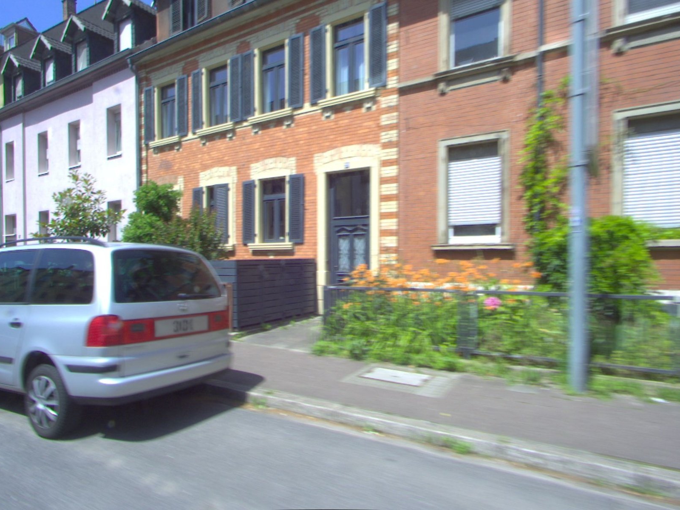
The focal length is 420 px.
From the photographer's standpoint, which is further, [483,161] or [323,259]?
[323,259]

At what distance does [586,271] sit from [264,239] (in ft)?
26.5

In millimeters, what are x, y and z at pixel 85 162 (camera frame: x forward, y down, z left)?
(15256, -3325, 9477)

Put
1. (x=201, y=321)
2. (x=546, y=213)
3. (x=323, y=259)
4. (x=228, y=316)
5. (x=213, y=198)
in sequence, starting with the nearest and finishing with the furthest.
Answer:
(x=201, y=321) → (x=228, y=316) → (x=546, y=213) → (x=323, y=259) → (x=213, y=198)

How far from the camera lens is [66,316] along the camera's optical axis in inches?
137

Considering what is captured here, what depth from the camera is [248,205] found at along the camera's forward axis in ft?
36.3

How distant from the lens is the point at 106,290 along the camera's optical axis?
3456 mm

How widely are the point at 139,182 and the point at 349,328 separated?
33.2 feet

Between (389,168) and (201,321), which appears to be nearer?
(201,321)

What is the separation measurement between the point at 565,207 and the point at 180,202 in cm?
930

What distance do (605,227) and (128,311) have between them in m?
6.87

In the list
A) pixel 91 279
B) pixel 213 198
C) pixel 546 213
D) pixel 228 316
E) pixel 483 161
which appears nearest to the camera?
pixel 91 279

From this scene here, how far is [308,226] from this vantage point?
10149mm

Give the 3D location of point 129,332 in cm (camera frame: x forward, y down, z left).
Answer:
(351, 64, 181)

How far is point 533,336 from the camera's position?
5.36 m

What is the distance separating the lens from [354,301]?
6.40 metres

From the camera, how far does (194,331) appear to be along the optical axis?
412cm

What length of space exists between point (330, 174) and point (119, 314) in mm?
7082

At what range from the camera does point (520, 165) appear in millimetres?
7722

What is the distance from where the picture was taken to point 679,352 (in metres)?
4.45

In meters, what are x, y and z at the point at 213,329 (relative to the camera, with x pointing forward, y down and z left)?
(4.34, 0.76, 1.33)

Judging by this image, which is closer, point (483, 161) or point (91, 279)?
point (91, 279)

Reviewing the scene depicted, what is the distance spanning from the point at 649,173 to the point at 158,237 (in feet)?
29.9
